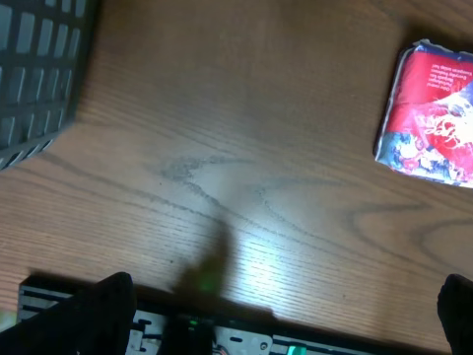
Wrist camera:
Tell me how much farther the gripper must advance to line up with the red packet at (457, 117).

About 22.9 cm along the axis.

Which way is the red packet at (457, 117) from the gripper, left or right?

I'd say right.

